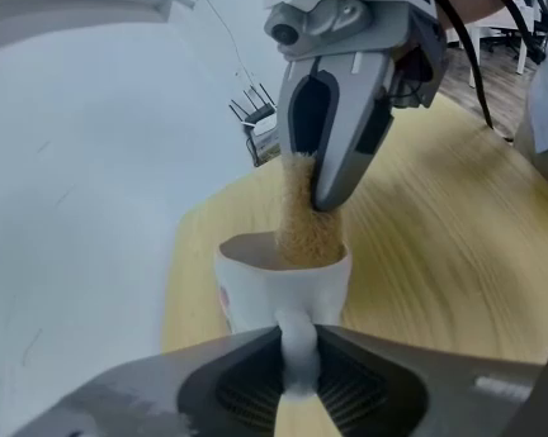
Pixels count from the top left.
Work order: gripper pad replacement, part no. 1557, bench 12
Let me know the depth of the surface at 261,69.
1693 mm.
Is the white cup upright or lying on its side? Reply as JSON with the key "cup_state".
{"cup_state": "upright"}
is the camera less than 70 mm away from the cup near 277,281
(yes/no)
No.
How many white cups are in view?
There is one white cup.
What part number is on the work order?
Part no. 1557
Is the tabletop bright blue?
No, it's light yellow wood.
